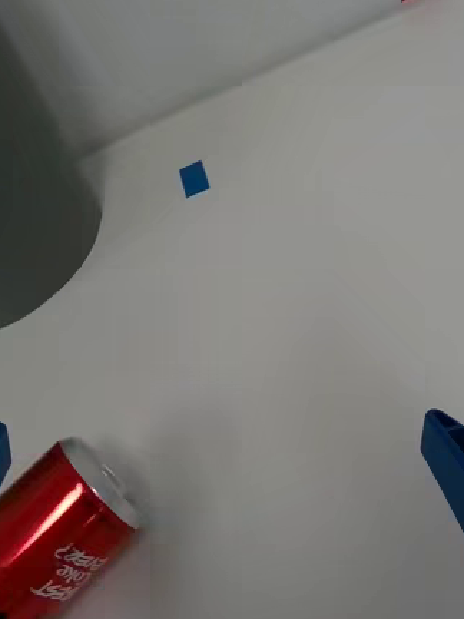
When you look at this photo, can you tell me which of the two, the spot at pixel (457, 318) or the spot at pixel (98, 549), is positioned farther away from the camera that took it?
1: the spot at pixel (457, 318)
2: the spot at pixel (98, 549)
Answer: 1
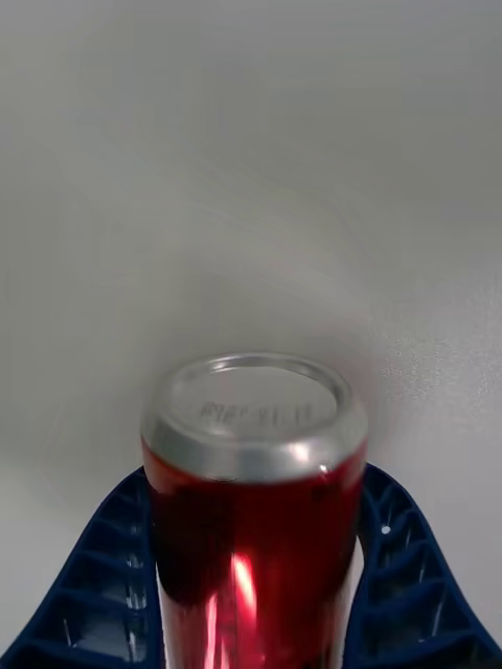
When you look at this photo, can you tell me which of the two, the spot at pixel (78, 480) or the spot at pixel (96, 119), is positioned farther away from the camera that took it?
1: the spot at pixel (78, 480)
2: the spot at pixel (96, 119)
Answer: 1
